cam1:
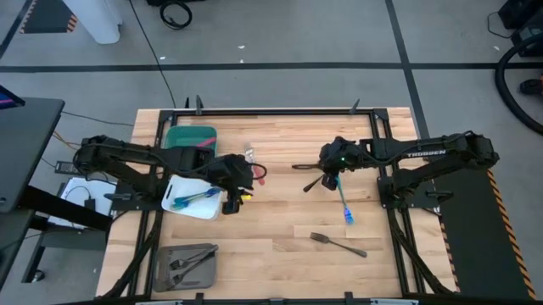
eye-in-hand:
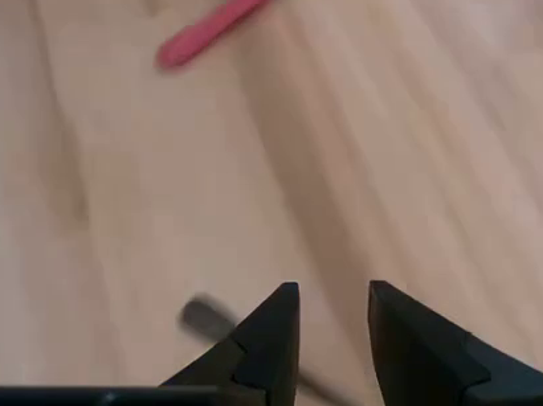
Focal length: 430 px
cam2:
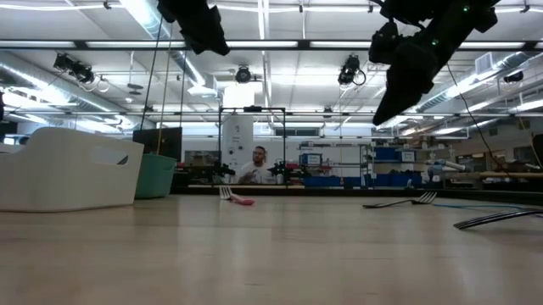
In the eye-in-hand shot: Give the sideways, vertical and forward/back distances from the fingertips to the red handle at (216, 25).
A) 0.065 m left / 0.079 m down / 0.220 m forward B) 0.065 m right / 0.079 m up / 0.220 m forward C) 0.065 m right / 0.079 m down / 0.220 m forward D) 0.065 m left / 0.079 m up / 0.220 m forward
D
